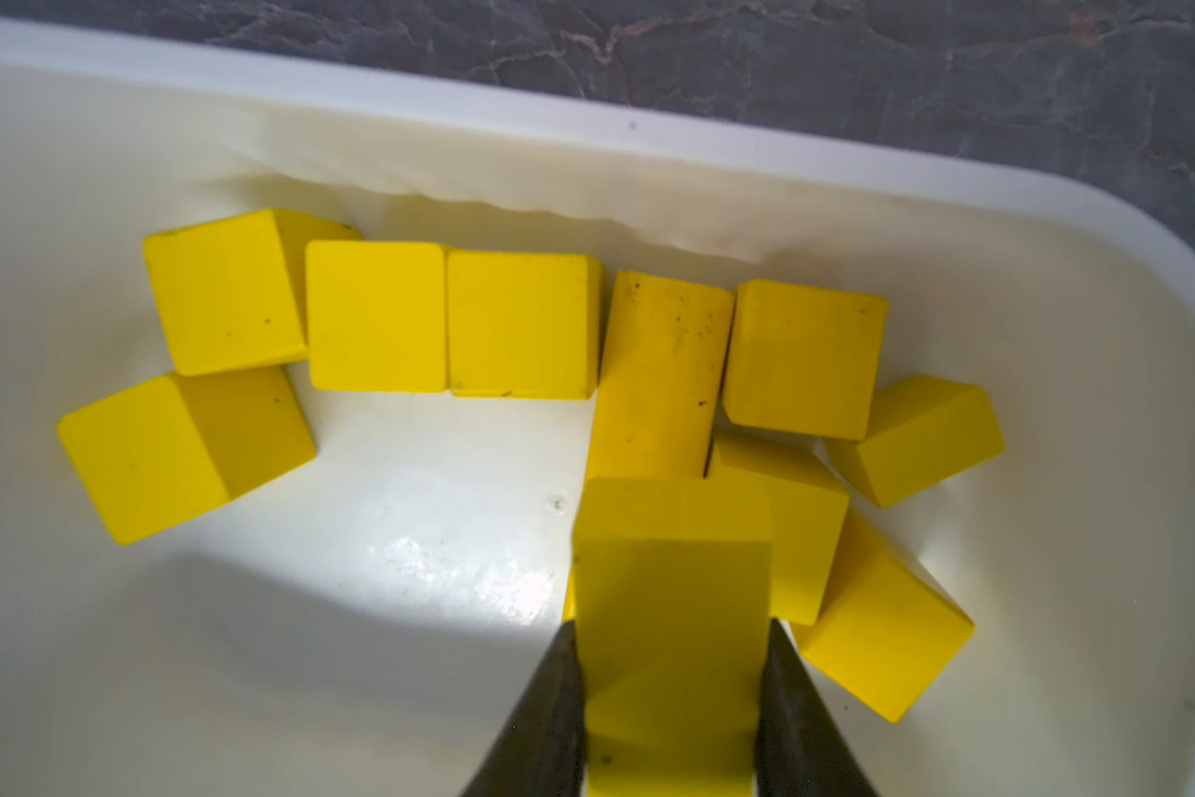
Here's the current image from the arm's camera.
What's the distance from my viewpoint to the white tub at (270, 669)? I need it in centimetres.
15.4 centimetres

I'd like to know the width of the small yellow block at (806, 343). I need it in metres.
0.032 metres

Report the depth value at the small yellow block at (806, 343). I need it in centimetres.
10.9 centimetres

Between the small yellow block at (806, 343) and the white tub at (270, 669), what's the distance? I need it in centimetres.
18.1 centimetres

